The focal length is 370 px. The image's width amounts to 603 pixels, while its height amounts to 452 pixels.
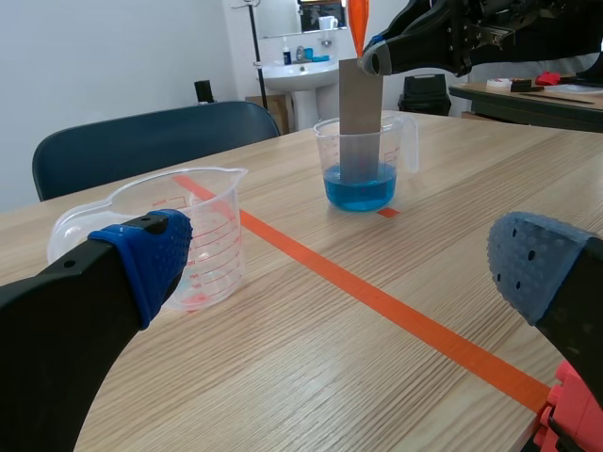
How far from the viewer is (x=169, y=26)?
2.084 m

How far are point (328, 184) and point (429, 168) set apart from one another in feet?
0.605

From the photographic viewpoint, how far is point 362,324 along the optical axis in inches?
9.74

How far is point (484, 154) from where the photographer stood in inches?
21.04

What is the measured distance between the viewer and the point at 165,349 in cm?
24.2

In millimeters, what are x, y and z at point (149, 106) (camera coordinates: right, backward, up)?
(-904, -2142, 734)

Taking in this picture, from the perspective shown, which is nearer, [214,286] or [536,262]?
[536,262]

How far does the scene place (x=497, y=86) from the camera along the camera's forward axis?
1062 mm

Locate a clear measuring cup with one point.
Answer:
[216,248]

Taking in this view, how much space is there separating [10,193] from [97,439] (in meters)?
2.176

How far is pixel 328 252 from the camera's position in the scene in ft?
1.090

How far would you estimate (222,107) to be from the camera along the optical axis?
74.0 cm

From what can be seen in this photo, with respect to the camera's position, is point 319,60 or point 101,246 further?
point 319,60

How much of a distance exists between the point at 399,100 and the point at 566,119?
214.8 cm

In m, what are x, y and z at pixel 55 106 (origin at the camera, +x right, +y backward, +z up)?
(-1.268, -1.862, 0.641)

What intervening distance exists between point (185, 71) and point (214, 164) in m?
1.904

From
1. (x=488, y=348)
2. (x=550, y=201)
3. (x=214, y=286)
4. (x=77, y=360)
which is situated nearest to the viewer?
(x=77, y=360)

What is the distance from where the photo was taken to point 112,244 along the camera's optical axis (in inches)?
3.25

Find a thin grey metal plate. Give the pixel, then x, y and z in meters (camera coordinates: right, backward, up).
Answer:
(358, 113), at (0.052, -0.359, 0.116)
